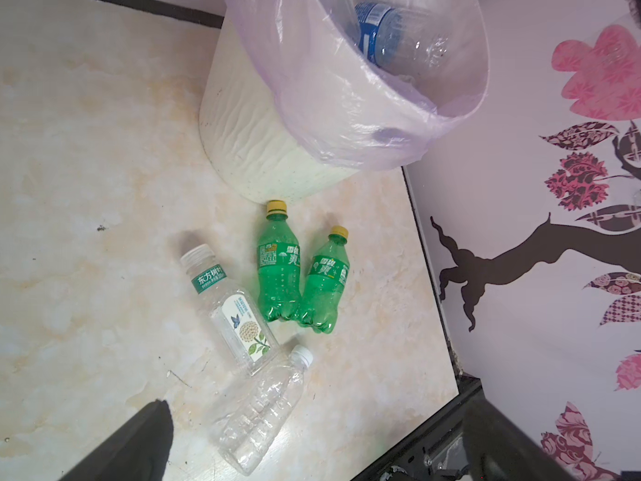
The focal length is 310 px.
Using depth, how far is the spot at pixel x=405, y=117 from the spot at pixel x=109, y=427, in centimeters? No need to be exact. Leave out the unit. 42
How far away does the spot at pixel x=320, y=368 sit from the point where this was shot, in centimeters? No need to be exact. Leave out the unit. 49
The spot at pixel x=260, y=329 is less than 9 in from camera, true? No.
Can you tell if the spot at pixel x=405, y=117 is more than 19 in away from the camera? No.
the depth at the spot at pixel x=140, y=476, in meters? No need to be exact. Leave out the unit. 0.08
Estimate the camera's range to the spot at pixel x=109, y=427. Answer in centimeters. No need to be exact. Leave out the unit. 33
